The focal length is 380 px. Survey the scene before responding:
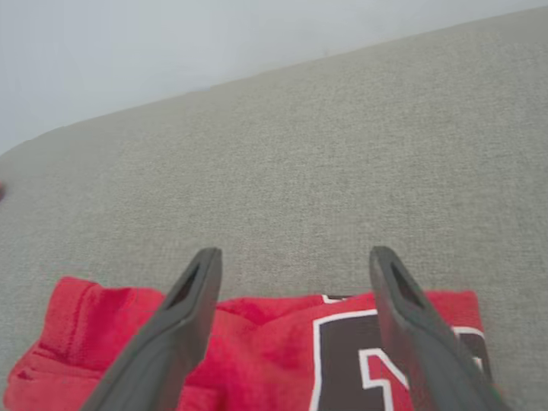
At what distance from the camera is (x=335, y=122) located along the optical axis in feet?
0.898

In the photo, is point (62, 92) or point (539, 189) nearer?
point (539, 189)

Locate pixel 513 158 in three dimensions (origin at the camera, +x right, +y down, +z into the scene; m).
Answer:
(0.131, -0.026, 0.194)

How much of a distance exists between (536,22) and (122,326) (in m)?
0.359

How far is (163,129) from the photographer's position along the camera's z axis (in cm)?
37.7

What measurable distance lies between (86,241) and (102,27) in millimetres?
414

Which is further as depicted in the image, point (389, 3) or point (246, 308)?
point (389, 3)

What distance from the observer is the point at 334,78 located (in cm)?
32.9

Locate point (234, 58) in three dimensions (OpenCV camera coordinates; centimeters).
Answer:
(-5.8, -21.6, 56.1)

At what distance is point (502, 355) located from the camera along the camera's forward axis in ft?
0.464

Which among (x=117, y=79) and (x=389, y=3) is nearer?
(x=389, y=3)

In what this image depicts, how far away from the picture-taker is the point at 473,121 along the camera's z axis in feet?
0.732

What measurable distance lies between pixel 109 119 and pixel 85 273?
0.856ft

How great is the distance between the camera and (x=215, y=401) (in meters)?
0.142

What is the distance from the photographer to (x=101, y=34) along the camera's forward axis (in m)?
0.580

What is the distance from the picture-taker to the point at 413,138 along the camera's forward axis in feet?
0.759

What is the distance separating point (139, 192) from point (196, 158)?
53 millimetres

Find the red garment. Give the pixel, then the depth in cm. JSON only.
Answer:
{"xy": [269, 371], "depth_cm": 14.3}
